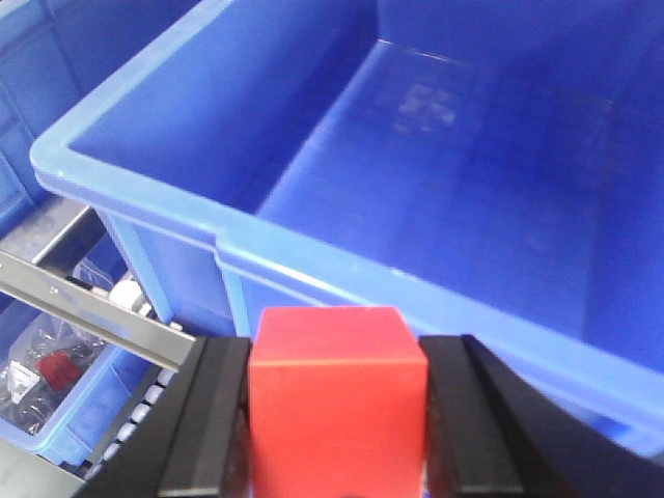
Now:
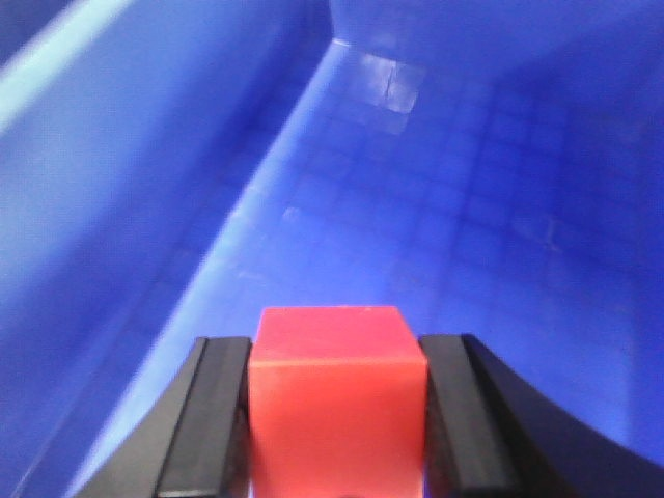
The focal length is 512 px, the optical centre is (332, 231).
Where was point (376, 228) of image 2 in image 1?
[409, 157]
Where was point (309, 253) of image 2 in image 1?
[360, 170]
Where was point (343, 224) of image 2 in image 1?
[385, 154]
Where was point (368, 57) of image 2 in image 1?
[405, 51]
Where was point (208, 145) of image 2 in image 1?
[291, 91]
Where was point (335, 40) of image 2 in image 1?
[380, 40]
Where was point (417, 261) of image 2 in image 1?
[439, 178]
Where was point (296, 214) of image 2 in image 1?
[350, 146]
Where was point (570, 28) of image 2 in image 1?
[555, 23]
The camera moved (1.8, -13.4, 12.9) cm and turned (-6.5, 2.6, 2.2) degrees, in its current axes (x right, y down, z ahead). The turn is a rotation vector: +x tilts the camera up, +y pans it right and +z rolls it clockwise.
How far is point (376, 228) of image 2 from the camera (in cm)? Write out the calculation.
Match in image 1: (409, 157)
Lens distortion: small
With the camera's turn undone = (409, 157) rotated by (6.5, -2.6, -2.2) degrees = (383, 95)
Disparity in y = 95 - 228 = -133 px
Pixels from centre = 95 - 231 = -136 px
Depth = (focal length * move down - pixels from centre * move ahead) / disparity = (512 * (-13.4) - (-136) * 12.9) / (-133) = (-6860.8 - (-1754.4)) / (-133) = -5106.4 / (-133) = 38.4 cm
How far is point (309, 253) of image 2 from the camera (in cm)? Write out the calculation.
Match in image 1: (360, 170)
Lens distortion: small
With the camera's turn undone = (360, 170) rotated by (6.5, -2.6, -2.2) degrees = (334, 110)
Disparity in y = 110 - 253 = -143 px
Pixels from centre = 110 - 231 = -121 px
Depth = (focal length * move down - pixels from centre * move ahead) / disparity = (512 * (-13.4) - (-121) * 12.9) / (-143) = (-6860.8 - (-1560.9)) / (-143) = -5299.9 / (-143) = 37.1 cm
